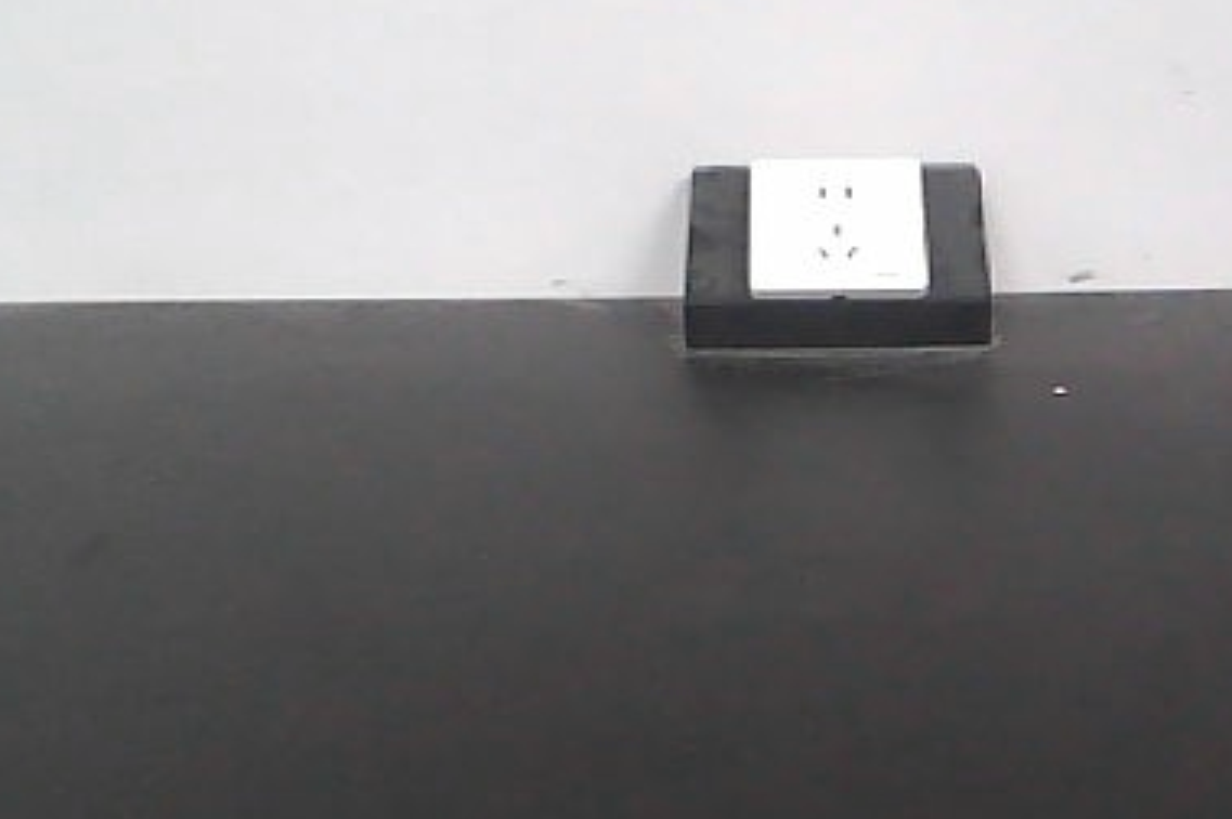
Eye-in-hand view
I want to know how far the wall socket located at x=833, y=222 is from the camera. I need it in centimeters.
~78.1 cm
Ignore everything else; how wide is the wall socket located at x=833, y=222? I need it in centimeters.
~8.5 cm
